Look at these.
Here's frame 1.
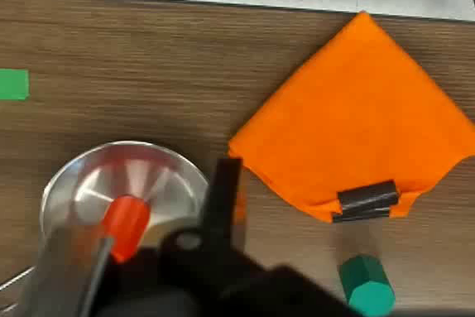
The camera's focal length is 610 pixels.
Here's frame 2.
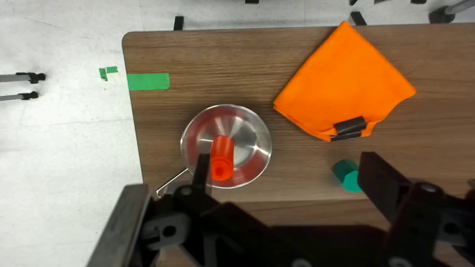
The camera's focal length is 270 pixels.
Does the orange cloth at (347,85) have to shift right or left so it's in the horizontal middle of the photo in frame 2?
Left.
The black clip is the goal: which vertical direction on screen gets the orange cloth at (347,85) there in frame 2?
Down.
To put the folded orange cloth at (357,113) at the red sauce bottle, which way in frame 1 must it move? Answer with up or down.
Down.
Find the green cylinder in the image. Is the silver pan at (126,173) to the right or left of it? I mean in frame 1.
Left.
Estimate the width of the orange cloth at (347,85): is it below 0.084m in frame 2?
No.
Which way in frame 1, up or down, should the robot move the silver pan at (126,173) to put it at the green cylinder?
Down.
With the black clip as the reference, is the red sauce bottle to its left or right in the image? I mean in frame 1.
Left.
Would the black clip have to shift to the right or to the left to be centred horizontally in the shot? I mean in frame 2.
Left.
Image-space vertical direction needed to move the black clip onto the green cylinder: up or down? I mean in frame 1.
Down.
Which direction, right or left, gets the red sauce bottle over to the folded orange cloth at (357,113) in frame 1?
Right.
